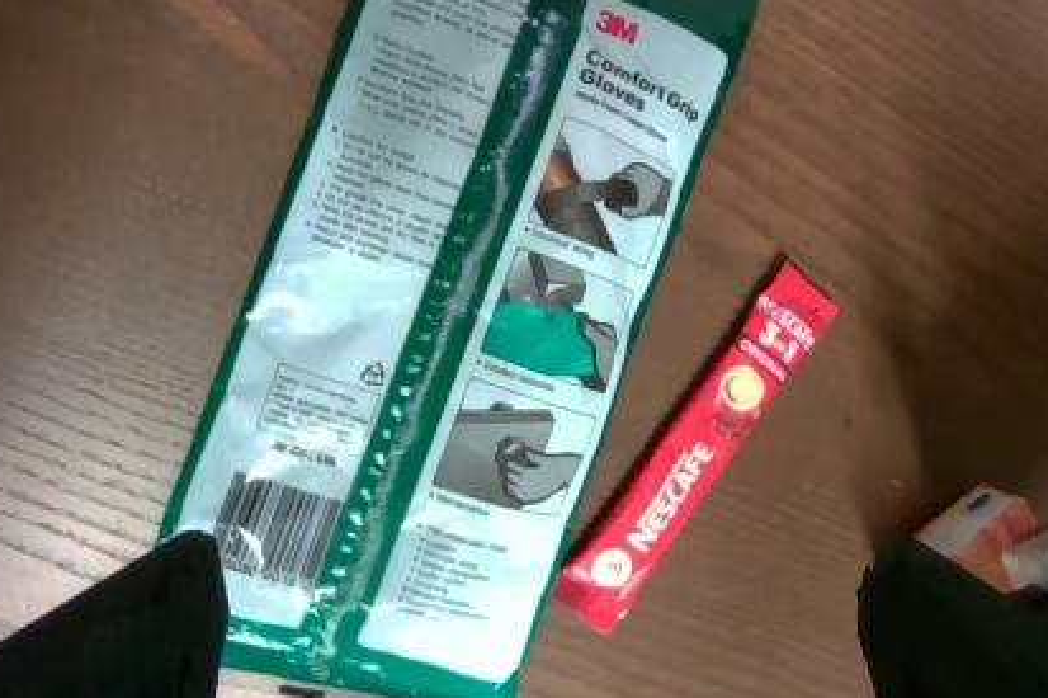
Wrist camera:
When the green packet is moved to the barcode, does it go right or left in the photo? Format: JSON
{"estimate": "left"}
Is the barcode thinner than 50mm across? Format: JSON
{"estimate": true}
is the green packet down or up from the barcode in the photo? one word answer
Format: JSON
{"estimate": "up"}
